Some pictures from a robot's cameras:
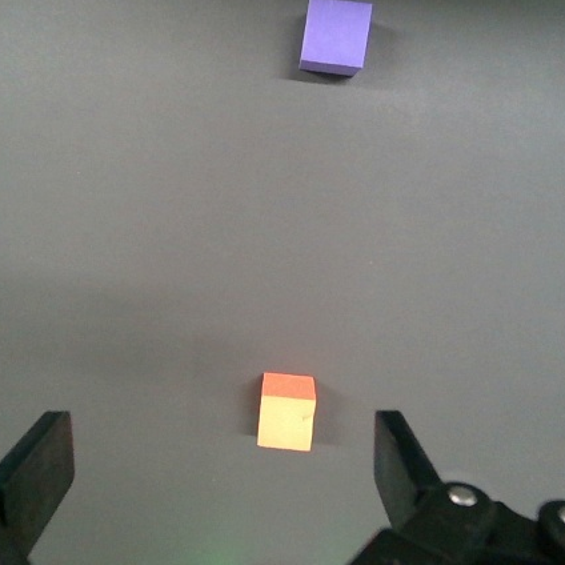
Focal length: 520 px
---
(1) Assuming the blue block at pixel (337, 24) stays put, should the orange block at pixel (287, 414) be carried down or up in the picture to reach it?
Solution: up
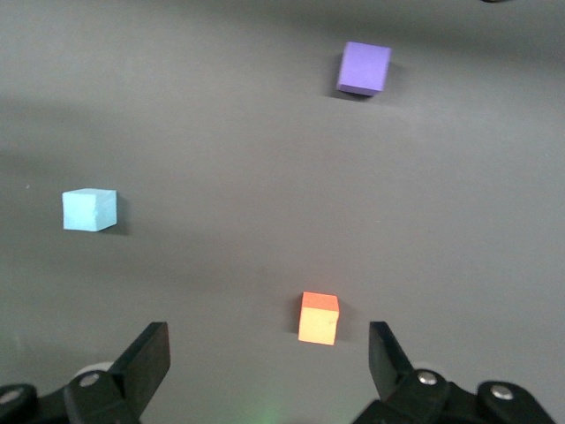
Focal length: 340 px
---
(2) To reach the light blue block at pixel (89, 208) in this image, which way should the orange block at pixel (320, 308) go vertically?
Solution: up
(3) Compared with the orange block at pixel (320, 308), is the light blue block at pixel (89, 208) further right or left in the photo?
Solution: left
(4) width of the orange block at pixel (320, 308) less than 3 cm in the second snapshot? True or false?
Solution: false
